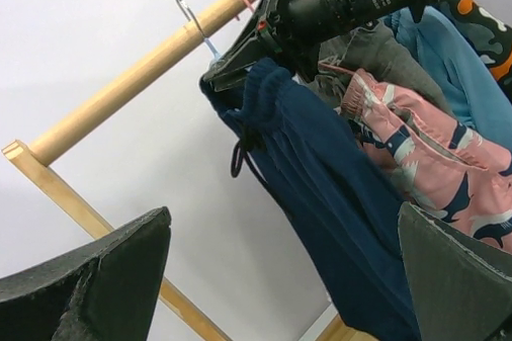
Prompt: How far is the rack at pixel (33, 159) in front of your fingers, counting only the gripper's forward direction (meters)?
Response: Around 0.172 meters.

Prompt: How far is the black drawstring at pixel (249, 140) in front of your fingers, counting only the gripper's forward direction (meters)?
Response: Around 0.212 meters.

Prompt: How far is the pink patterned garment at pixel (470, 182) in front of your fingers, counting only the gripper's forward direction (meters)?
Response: Around 0.147 meters.

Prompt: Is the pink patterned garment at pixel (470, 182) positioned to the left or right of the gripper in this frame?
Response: Right.

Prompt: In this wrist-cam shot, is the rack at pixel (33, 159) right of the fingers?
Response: Nope.

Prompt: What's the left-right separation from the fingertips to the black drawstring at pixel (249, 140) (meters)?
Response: Left by 0.039 meters.

